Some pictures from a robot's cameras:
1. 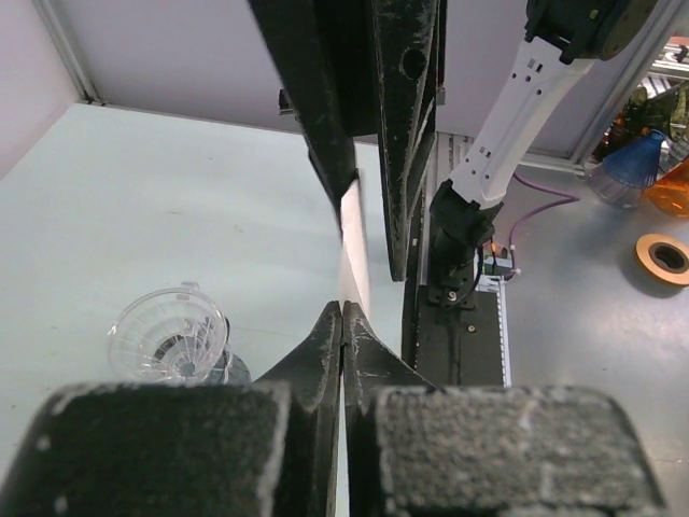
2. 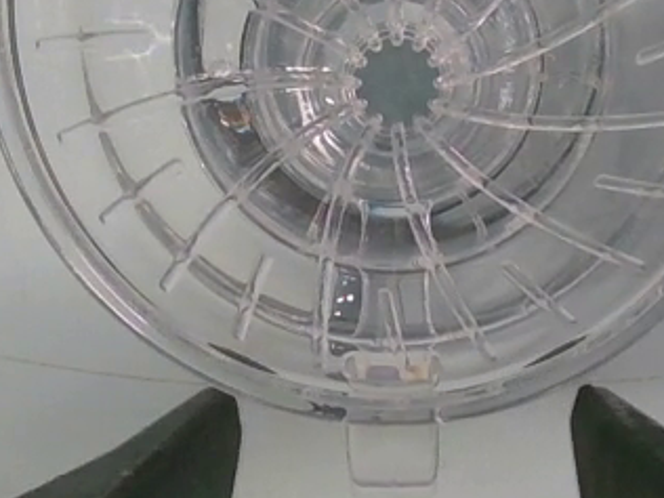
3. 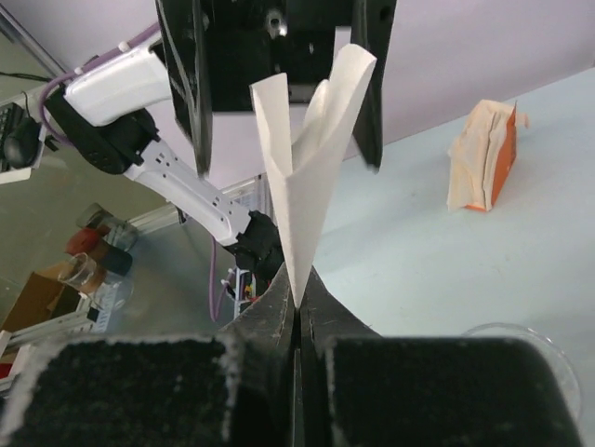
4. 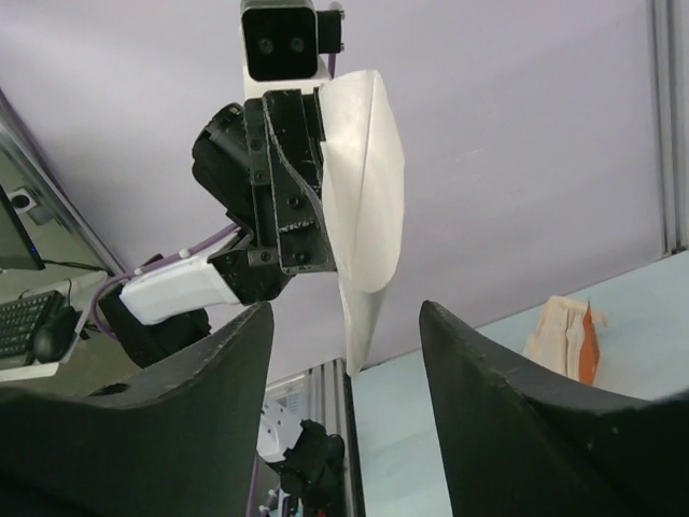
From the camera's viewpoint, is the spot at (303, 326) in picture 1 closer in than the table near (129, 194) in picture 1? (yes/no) Yes
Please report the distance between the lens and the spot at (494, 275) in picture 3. About 549 millimeters
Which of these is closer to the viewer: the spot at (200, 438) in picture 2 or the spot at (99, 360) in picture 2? The spot at (200, 438) in picture 2
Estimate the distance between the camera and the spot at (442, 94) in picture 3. About 807 millimeters
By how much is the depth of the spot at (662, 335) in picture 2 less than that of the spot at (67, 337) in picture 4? 434 millimeters
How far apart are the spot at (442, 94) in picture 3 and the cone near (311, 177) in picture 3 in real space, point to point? About 830 millimeters
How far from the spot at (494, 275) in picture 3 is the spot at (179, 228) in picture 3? About 731 millimeters
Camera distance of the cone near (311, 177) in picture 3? About 91 millimeters
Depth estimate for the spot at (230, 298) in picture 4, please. About 400 millimeters
